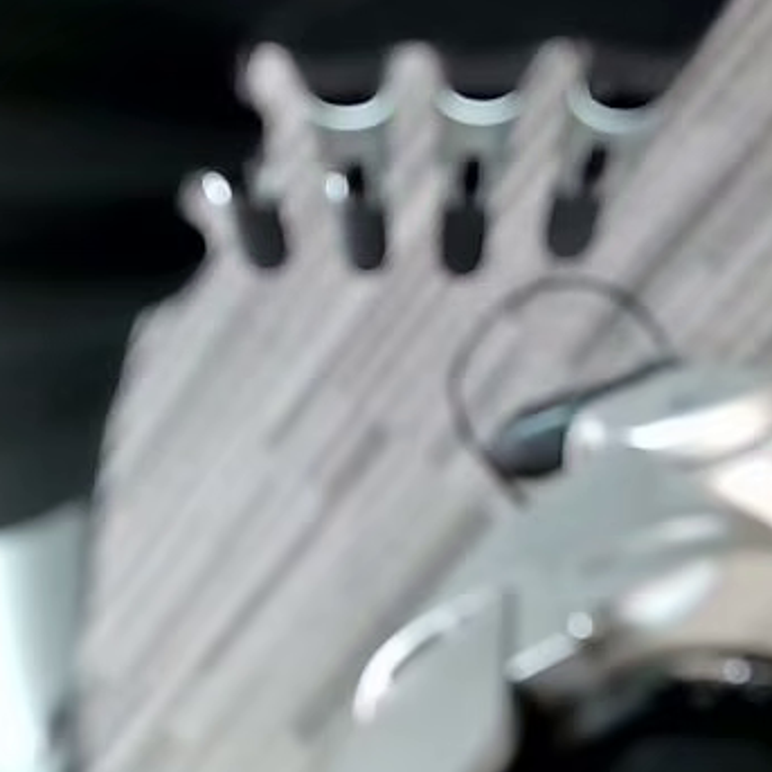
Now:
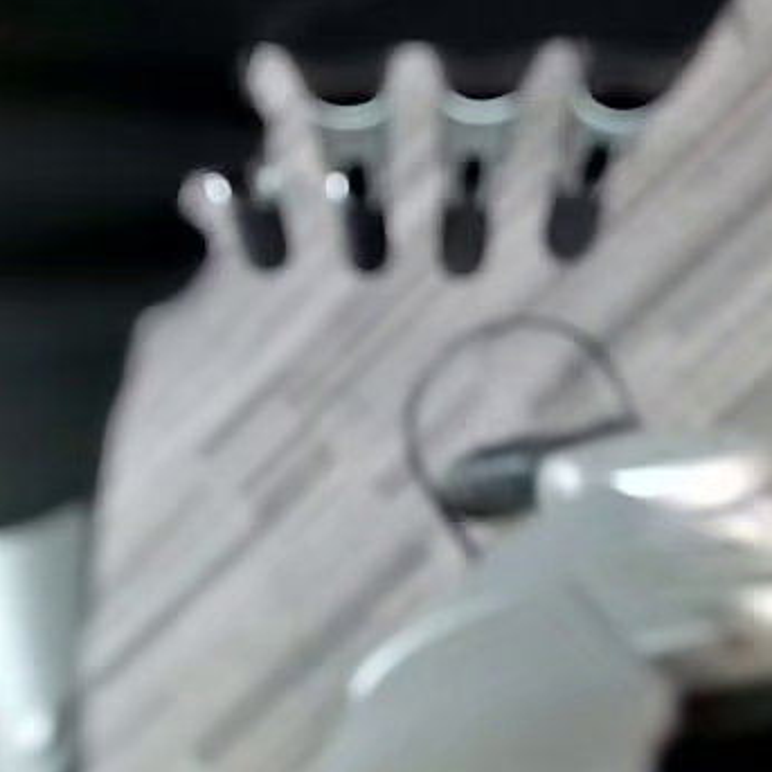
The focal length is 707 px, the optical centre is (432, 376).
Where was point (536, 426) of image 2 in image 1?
[578, 378]
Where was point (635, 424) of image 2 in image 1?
[676, 362]
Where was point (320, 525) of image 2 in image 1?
[384, 500]
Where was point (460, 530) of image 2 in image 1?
[515, 490]
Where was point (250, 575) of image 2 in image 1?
[325, 554]
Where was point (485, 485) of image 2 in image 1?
[530, 444]
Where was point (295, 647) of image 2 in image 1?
[374, 620]
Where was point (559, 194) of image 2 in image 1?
on the gripper
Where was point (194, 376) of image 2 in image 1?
[255, 373]
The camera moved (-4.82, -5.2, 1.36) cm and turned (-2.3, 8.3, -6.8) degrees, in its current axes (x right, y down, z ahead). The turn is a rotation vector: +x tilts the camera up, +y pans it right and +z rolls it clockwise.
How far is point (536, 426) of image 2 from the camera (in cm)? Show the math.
In image 1: (578, 378)
Lens distortion: small
Corrected for the turn = (578, 378) rotated by (2.3, -8.3, 6.8) degrees = (474, 361)
Shift in y = 361 − 426 = -65 px
Pixels from centre = 361 − 376 = -15 px
Depth = (focal length × move down − pixels from centre × move ahead) ÷ shift = (707 × (-5.2) − (-15) × 1.36) ÷ (-65) = (-3676.4 − (-20.4)) ÷ (-65) = -3656 ÷ (-65) = 56.2 cm
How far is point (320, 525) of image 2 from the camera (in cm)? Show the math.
In image 1: (384, 500)
Lens distortion: small
Corrected for the turn = (384, 500) rotated by (2.3, -8.3, 6.8) degrees = (267, 461)
Shift in y = 461 − 525 = -64 px
Pixels from centre = 461 − 376 = 85 px
Depth = (focal length × move down − pixels from centre × move ahead) ÷ shift = (707 × (-5.2) − 85 × 1.36) ÷ (-64) = (-3676.4 − 115.6) ÷ (-64) = -3792 ÷ (-64) = 59.2 cm
